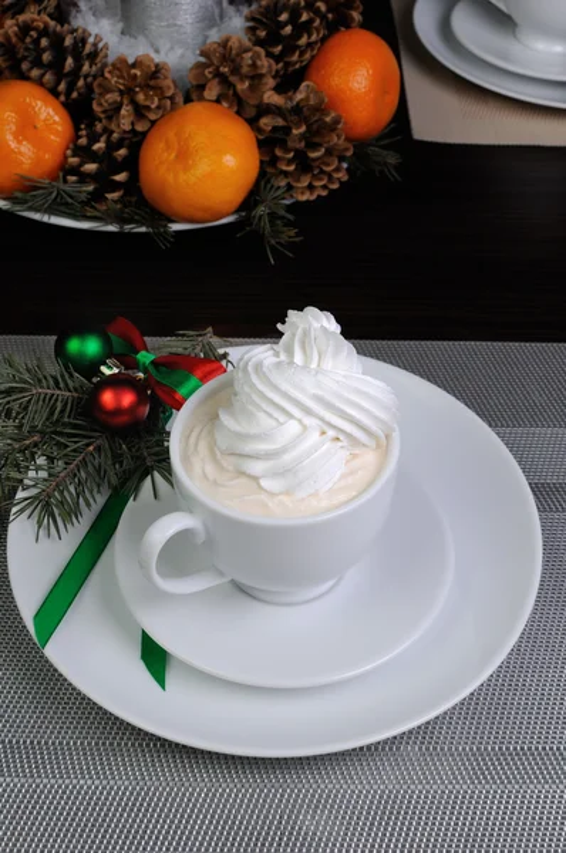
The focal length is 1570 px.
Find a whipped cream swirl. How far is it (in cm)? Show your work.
Pixel: (303, 408)
Opposite edges: (256, 478), (347, 341)
Apparent size = sqrt((347 - 256)**2 + (478 - 341)**2) = 164 px
True size ~ 7.0 cm
Distance = focal length * true size / apparent size = 1570 * 7.0 / 164 = 67.0 cm
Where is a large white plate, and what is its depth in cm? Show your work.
Pixel: (350, 704)
Opposite edges: (86, 691), (538, 538)
Apparent size = sqrt((538 - 86)**2 + (691 - 538)**2) = 477 px
True size ~ 20.8 cm
Distance = focal length * true size / apparent size = 1570 * 20.8 / 477 = 68.5 cm
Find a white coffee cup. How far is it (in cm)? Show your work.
Pixel: (259, 538)
Opposite edges: (151, 526), (376, 538)
Apparent size = sqrt((376 - 151)**2 + (538 - 526)**2) = 225 px
True size ~ 9.6 cm
Distance = focal length * true size / apparent size = 1570 * 9.6 / 225 = 67.0 cm
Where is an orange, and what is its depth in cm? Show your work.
Pixel: (198, 162)
Opposite edges: (154, 205), (243, 121)
Apparent size = sqrt((243 - 154)**2 + (205 - 121)**2) = 122 px
True size ~ 7.6 cm
Distance = focal length * true size / apparent size = 1570 * 7.6 / 122 = 97.8 cm
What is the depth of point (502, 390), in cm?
86.1
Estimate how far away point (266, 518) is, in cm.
65.1
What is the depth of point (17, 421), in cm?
77.1
